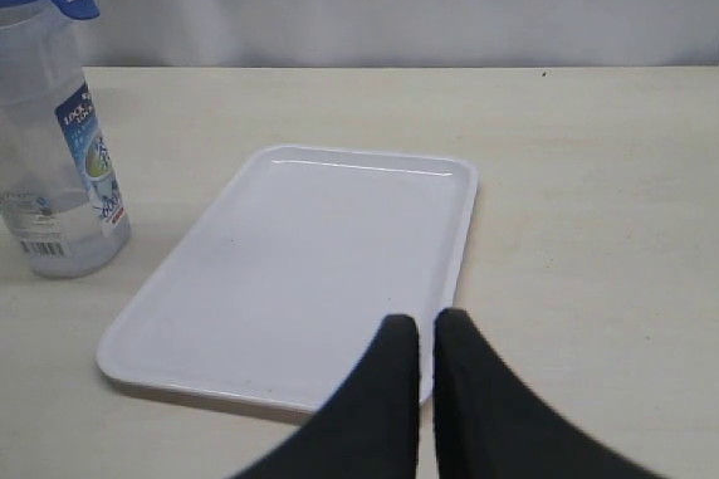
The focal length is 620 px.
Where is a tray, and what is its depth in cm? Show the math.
Location: (319, 243)
Endpoints: (169, 255), (453, 296)
Size in the image = √((453 − 169)² + (296 − 255)²) = 287 px
True size ≈ 19.9 cm
Distance = focal length × true size / size in the image = 620 × 19.9 / 287 = 43.0 cm
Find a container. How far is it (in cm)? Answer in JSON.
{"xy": [63, 211], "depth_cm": 40.1}
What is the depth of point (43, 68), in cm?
35.9
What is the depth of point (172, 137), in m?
0.59
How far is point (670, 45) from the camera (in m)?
0.69
